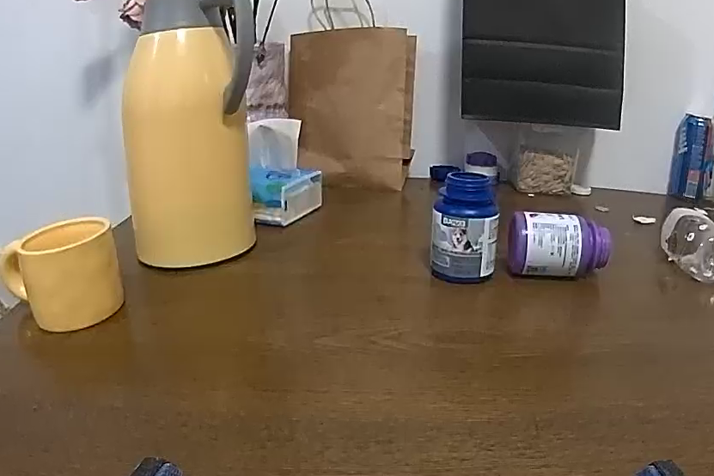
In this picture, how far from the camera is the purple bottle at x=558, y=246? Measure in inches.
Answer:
19.2in
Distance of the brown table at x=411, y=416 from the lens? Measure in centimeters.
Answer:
32.1cm
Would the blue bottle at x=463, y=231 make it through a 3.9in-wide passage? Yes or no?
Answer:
yes
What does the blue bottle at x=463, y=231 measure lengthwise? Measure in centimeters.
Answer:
10.6cm
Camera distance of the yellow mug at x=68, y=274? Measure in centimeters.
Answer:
37.5cm
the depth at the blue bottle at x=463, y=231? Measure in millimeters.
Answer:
476mm
